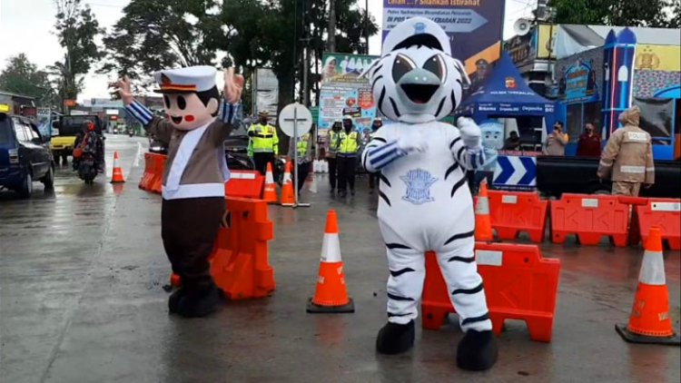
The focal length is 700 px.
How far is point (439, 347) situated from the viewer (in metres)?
4.79

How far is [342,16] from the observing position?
28828mm

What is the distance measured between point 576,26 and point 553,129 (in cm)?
476

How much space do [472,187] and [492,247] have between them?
8406 mm

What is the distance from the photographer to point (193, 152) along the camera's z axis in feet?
17.8

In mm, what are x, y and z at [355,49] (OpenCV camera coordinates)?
(627, -5948, 29438)

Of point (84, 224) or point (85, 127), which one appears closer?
point (84, 224)

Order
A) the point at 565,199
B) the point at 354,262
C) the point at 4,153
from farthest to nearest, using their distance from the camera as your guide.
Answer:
the point at 4,153 → the point at 565,199 → the point at 354,262

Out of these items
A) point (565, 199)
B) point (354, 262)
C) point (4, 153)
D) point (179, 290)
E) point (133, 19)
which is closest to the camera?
point (179, 290)

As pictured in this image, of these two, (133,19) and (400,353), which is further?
(133,19)

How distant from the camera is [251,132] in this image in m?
14.3

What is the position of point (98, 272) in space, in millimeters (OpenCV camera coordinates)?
(-2427, 815, 7055)

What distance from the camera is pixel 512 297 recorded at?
16.2 ft

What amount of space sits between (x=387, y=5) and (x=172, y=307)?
46.8 ft

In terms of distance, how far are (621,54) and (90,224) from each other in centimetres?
1096

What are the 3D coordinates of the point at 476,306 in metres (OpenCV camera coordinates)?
(0.85, 0.72, 4.42)

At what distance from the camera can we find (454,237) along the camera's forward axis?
14.3 ft

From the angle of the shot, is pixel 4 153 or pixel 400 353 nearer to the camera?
pixel 400 353

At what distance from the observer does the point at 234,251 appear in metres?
6.12

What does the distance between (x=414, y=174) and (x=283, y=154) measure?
25.5 m

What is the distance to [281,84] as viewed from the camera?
3161 cm

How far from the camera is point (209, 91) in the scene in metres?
5.61

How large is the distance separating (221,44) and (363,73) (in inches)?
1061
